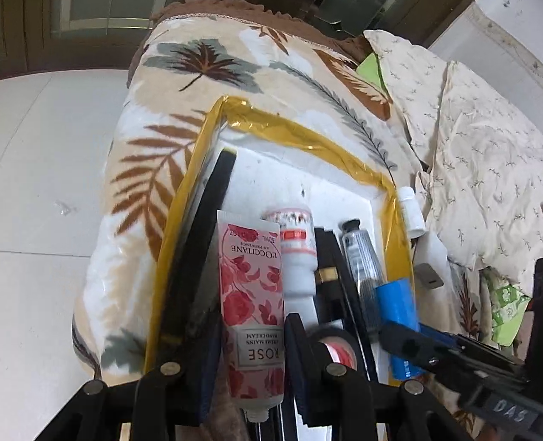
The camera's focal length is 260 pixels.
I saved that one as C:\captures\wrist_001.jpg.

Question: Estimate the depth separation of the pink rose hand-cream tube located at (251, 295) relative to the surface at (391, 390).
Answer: 2.0 in

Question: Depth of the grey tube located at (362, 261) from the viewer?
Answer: 8.1 in

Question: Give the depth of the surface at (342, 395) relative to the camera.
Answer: 2.4 in

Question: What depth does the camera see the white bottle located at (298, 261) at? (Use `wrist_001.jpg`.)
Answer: 6.3 in

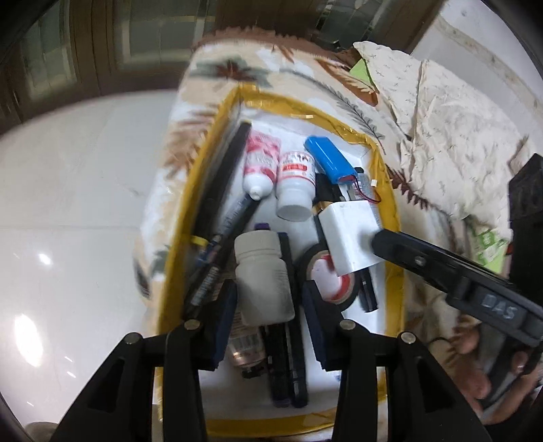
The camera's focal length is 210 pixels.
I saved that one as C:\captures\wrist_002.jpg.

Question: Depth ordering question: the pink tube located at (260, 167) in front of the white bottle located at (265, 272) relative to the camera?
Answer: no

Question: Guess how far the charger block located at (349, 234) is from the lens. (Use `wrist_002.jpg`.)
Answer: 5.9 in

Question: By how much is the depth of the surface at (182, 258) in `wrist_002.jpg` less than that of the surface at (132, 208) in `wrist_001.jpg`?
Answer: 1.6 in

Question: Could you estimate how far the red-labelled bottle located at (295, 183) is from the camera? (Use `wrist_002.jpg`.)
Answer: 6.5 in

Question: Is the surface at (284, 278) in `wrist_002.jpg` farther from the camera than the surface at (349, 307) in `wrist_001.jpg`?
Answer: no

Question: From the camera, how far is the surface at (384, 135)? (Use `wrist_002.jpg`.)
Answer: 12.4 in

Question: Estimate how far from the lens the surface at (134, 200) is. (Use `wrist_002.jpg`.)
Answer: 22.5 in

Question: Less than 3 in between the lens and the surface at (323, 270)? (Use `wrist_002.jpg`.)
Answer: no

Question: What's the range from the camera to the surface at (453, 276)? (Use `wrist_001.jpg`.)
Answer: 12.7 in

